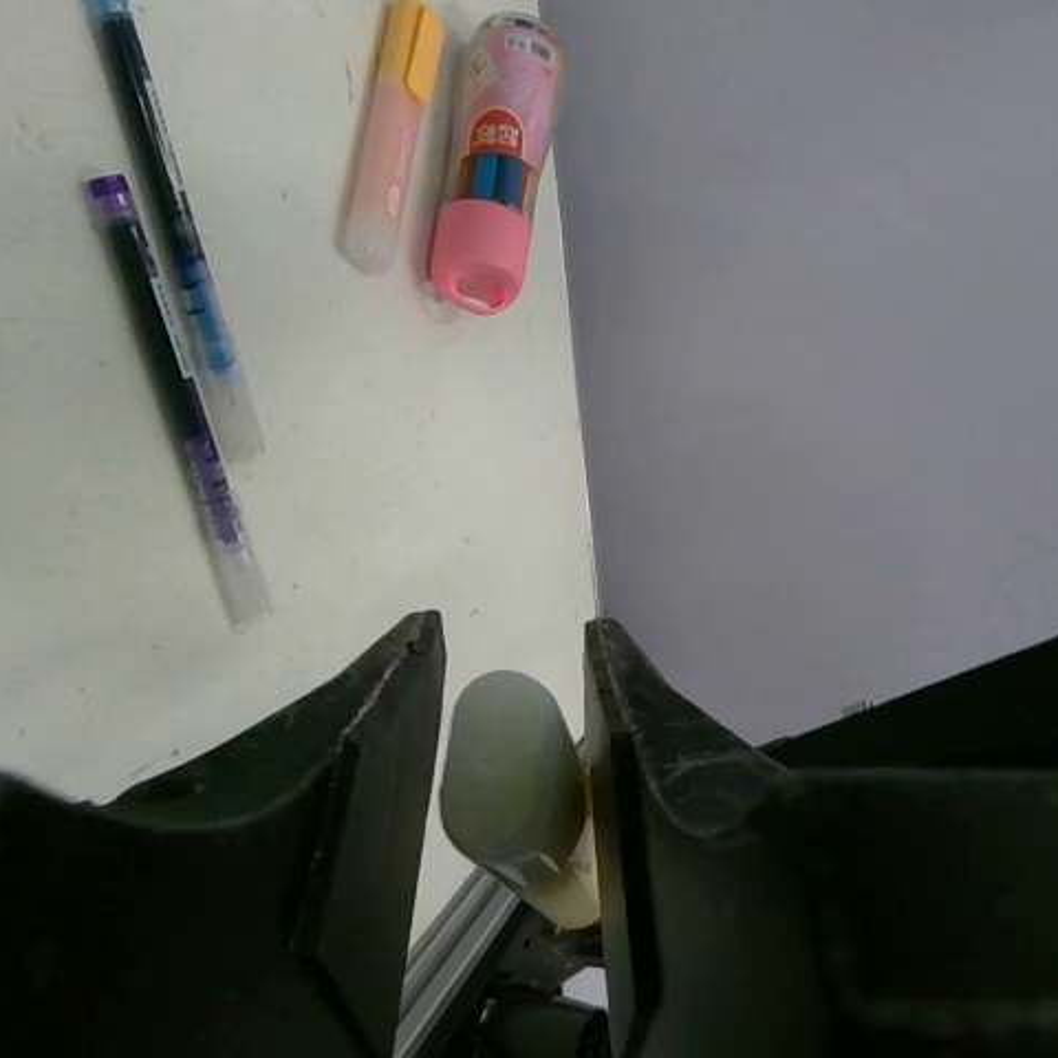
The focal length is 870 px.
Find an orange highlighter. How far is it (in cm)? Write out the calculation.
Pixel: (393, 133)
Endpoints: (363, 129), (416, 141)
Span in the image = √((416 - 363)² + (141 - 129)²) = 54 px
True span ≈ 2.2 cm
Depth = focal length × true span / span in the image = 870 × 2.2 / 54 = 35.4 cm
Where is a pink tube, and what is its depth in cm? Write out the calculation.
Pixel: (492, 166)
Endpoints: (451, 155), (540, 173)
Span in the image = √((540 - 451)² + (173 - 155)²) = 91 px
True span ≈ 4.0 cm
Depth = focal length × true span / span in the image = 870 × 4.0 / 91 = 38.2 cm
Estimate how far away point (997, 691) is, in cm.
16.3
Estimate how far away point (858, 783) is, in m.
0.04
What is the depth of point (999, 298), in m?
0.49
